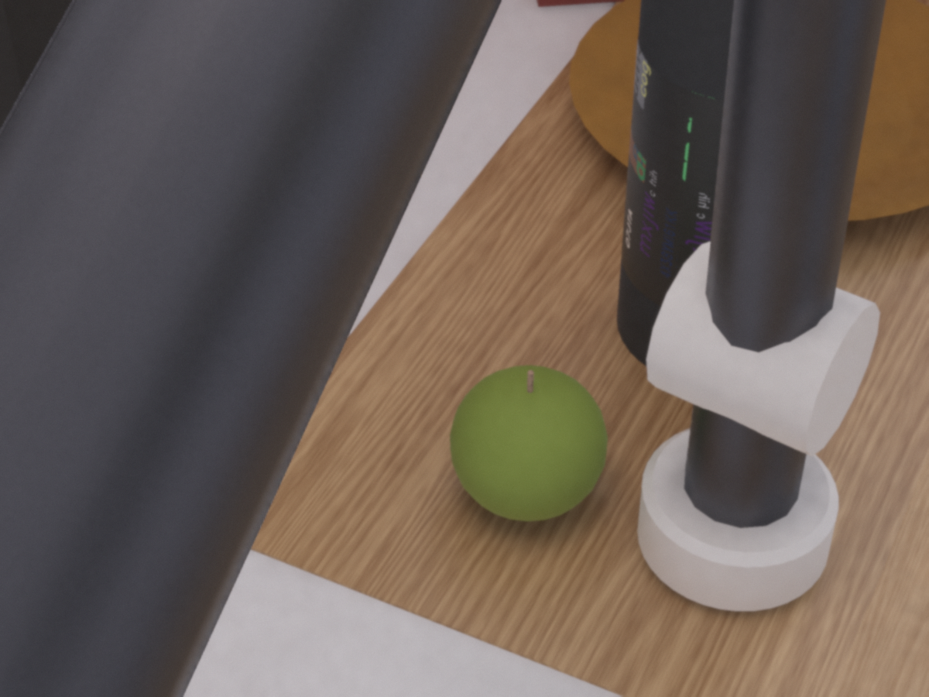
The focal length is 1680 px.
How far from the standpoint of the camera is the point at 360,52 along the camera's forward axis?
18.3 cm

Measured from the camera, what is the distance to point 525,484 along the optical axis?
66.6 cm

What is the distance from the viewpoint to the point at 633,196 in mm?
726

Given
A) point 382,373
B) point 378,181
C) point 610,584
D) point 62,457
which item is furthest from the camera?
point 382,373

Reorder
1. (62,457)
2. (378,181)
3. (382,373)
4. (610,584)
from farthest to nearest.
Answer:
(382,373), (610,584), (378,181), (62,457)

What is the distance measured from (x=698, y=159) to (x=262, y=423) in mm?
522

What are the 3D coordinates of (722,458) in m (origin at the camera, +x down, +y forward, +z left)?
(0.041, 0.632, -0.097)

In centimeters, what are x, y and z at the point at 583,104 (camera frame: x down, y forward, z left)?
(-12.9, 88.9, -6.3)

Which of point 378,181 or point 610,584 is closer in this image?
point 378,181

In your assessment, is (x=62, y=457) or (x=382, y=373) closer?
(x=62, y=457)

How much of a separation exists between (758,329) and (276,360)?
423mm

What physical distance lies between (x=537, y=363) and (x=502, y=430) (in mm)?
112

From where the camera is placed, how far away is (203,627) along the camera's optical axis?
0.178 meters

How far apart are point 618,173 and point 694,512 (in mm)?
268

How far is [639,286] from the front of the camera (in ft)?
2.451

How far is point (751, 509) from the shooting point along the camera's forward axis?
646 millimetres

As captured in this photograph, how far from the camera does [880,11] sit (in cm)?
50.1

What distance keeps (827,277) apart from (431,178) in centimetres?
34.4

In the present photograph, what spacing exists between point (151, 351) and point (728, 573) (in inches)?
19.93

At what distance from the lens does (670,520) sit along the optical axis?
2.154 ft

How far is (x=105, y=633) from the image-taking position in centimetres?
16.3

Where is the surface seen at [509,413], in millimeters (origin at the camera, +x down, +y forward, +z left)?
(26, 668, -18)

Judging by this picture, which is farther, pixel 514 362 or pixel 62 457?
pixel 514 362
